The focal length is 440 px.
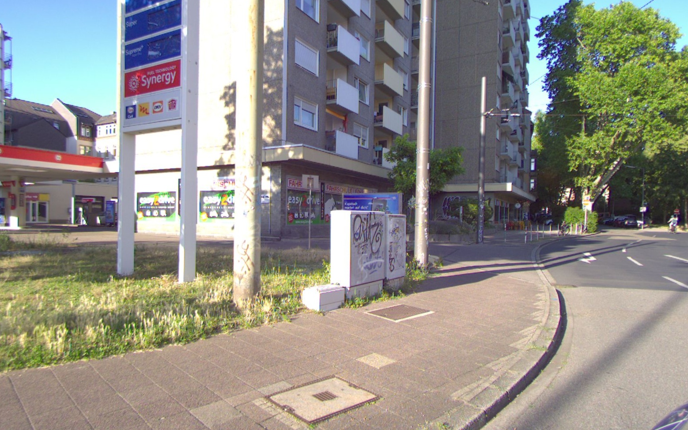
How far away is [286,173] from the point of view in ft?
67.4

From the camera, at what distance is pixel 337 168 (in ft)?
77.8

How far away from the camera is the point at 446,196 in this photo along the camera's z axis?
4205 cm

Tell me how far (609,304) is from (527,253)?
10978 millimetres

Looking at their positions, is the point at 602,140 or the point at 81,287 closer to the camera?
the point at 81,287

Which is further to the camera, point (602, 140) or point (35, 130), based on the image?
point (35, 130)

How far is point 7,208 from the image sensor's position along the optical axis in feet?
94.7

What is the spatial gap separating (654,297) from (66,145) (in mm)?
88056

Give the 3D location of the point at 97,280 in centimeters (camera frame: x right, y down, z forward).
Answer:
(-414, 105, 703)

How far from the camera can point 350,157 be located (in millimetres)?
23367

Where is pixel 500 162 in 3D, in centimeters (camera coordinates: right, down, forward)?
(1455, -477, 4262)

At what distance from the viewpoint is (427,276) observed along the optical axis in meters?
9.81

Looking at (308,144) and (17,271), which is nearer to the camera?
(17,271)

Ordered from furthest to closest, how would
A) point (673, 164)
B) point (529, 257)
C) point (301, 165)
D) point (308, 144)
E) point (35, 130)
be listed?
point (673, 164)
point (35, 130)
point (301, 165)
point (308, 144)
point (529, 257)

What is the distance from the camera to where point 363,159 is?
24760mm

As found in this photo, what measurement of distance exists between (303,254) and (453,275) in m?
3.62

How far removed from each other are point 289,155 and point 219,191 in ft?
16.4

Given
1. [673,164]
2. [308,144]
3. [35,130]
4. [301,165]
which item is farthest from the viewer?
[673,164]

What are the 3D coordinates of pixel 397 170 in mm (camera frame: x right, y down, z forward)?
(3163, -2580, 26646)

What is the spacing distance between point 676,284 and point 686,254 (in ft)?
30.1

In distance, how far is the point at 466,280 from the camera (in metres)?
9.59

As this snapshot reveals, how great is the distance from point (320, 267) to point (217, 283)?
2.17 metres

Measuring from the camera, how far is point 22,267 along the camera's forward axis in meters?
8.34
